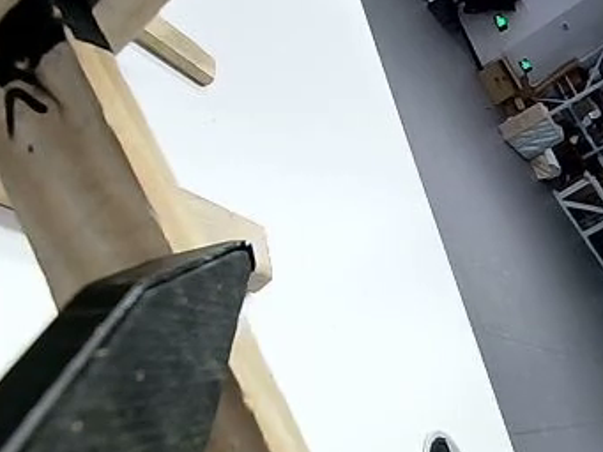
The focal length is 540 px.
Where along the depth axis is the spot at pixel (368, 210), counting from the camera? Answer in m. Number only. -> 0.521
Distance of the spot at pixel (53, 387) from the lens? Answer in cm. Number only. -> 6.1
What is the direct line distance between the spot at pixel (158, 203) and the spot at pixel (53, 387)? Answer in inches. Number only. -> 2.0
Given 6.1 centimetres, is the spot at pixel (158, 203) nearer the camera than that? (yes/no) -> no
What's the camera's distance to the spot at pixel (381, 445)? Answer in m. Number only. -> 0.352
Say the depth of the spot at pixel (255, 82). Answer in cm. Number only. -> 48.3
